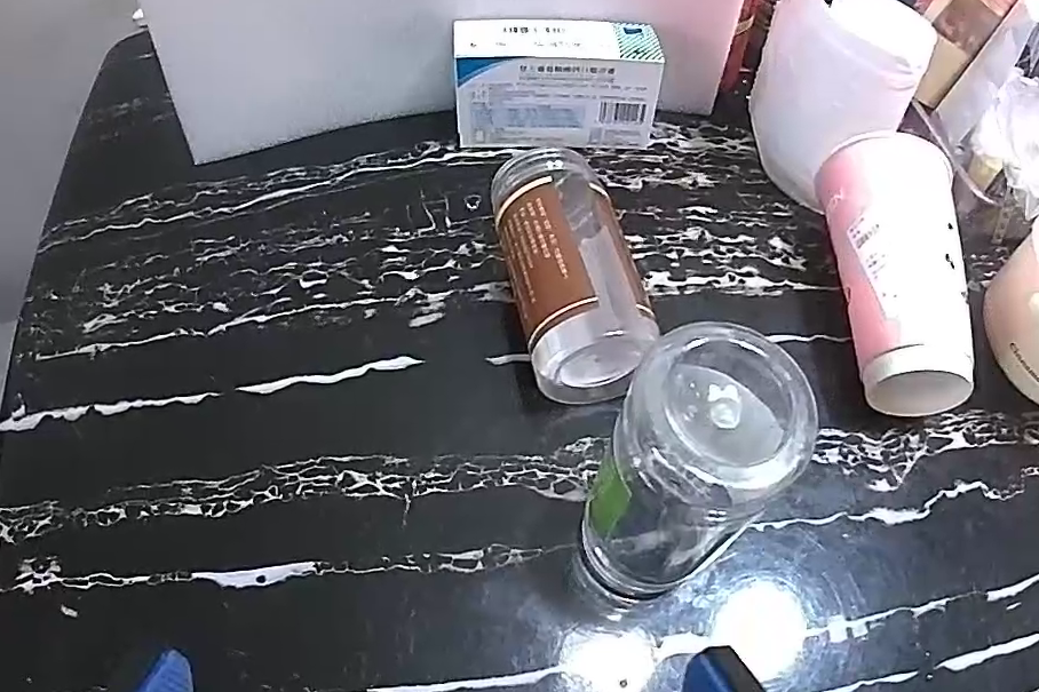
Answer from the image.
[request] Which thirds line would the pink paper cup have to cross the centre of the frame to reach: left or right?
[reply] left
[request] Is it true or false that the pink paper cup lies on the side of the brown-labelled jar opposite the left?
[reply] true
